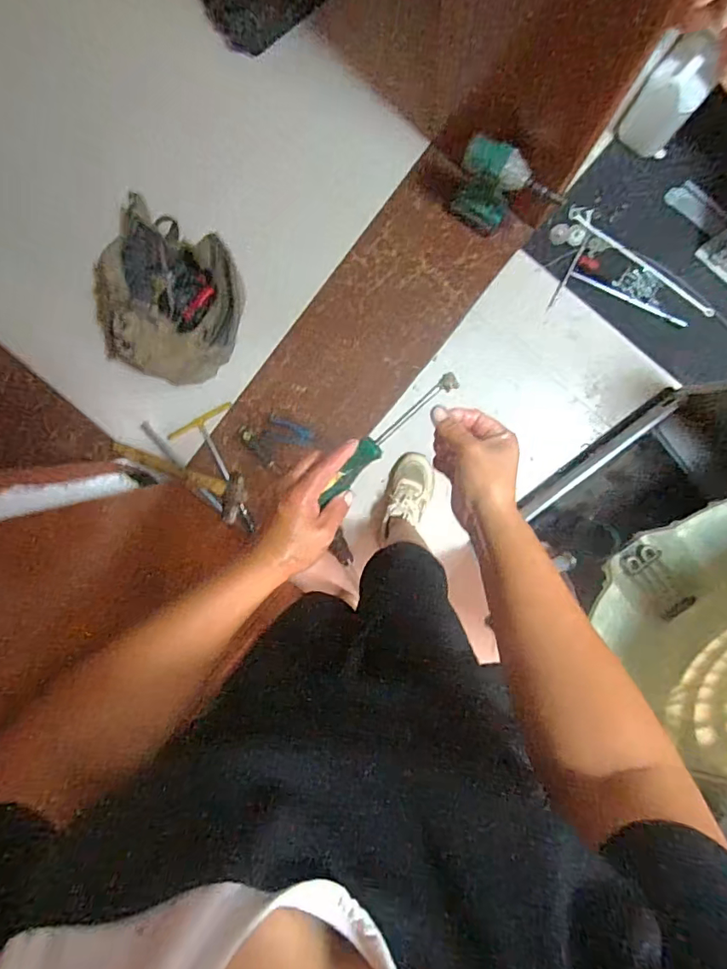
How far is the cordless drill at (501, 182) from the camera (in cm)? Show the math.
Edges: (449, 210), (566, 205)
Actual size ≈ 21.2 cm
Size in the image = √((566 - 449)² + (210 - 205)²) = 117 px
Focal length ≈ 510 px
Distance = focal length × actual size / size in the image = 510 × 21.2 / 117 = 92.4 cm
